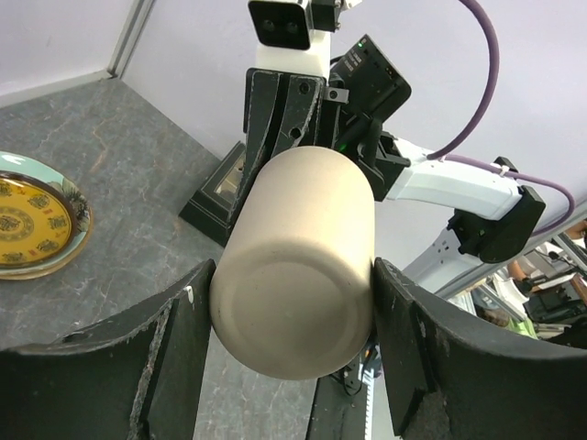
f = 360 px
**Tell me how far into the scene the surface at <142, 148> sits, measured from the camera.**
28.8 inches

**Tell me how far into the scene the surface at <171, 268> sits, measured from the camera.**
23.5 inches

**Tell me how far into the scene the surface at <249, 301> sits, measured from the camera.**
5.3 inches

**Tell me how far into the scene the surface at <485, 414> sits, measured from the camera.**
2.4 inches

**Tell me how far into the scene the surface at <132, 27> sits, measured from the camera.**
31.1 inches

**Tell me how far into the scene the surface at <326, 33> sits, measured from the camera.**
10.4 inches

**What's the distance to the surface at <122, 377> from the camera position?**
2.7 inches

